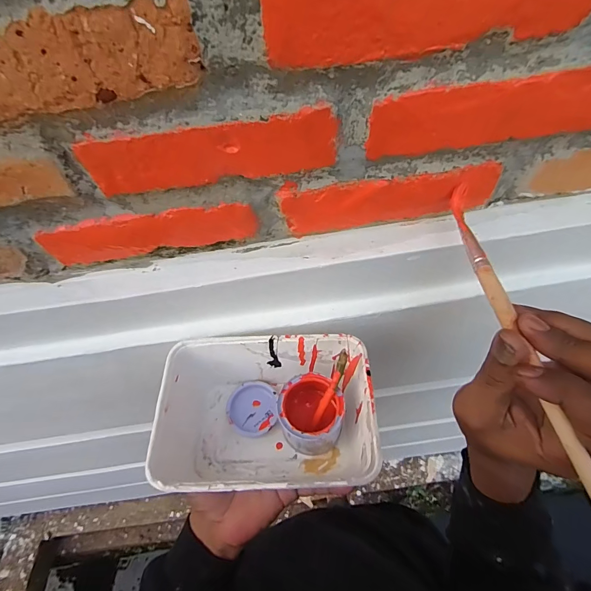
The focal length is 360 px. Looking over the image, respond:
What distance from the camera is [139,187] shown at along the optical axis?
240 mm

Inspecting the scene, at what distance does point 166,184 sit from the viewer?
24.0cm

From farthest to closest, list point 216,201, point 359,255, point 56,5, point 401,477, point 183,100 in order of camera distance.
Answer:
point 401,477, point 359,255, point 216,201, point 183,100, point 56,5

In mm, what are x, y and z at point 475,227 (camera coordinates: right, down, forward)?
(147, -56, 291)

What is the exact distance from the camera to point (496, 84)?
0.662ft

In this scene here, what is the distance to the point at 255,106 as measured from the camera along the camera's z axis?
8.00 inches

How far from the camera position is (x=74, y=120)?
20.1 cm

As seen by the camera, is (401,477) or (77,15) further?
(401,477)

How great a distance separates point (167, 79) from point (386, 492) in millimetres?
1568

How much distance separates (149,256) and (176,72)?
0.492 ft

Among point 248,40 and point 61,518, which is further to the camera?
point 61,518

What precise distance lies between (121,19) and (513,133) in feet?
0.758

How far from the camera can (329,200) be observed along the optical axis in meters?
0.262

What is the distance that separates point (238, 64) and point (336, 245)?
150 millimetres

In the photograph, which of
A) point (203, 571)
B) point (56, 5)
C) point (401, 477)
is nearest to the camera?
point (56, 5)

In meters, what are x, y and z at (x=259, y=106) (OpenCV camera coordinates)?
(-0.021, -0.108, 0.203)

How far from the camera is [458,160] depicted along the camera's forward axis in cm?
24.9

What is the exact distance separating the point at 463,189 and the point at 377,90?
0.103 m

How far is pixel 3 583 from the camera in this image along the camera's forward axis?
1.318m

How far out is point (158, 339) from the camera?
0.344 m

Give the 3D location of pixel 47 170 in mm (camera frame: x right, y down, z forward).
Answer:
(-153, -78, 220)

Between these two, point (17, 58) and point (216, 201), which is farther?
point (216, 201)
